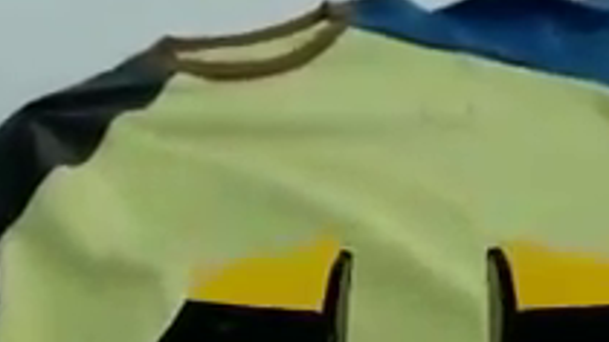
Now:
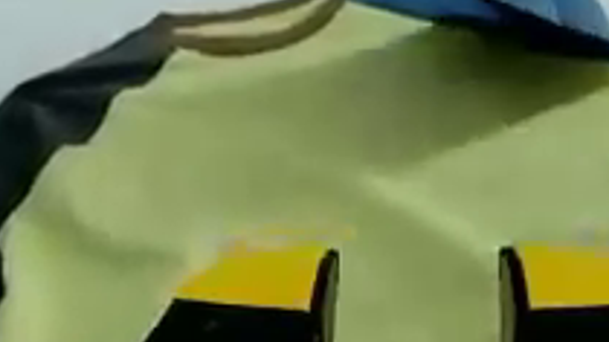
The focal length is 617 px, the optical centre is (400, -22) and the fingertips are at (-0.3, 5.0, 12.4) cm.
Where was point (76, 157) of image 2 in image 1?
[72, 177]
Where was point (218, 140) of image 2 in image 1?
[213, 164]
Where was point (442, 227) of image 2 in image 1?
[433, 256]
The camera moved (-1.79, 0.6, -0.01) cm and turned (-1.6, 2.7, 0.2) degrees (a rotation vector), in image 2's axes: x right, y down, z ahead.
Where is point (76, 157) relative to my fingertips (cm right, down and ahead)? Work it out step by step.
Same point in image 1: (72, 177)
Lens distortion: too large to triangulate
Depth: about 26.1 cm
Right of the camera: about -15.7 cm
Down from the camera: about 8.7 cm
From the fingertips = (right, down, depth) - fingertips = (-15.7, 8.7, 26.1) - (-0.3, 5.0, 12.4) = (-15.4, 3.7, 13.7) cm
Between the fingers? no
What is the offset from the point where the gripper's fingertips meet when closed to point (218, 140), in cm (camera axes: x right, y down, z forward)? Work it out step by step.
Same point in image 1: (213, 164)
Lens distortion: too large to triangulate
Depth: about 29.1 cm
Right of the camera: about -9.1 cm
Down from the camera: about 8.1 cm
From the fingertips = (right, down, depth) - fingertips = (-9.1, 8.1, 29.1) - (-0.3, 5.0, 12.4) = (-8.8, 3.1, 16.7) cm
Between the fingers? no
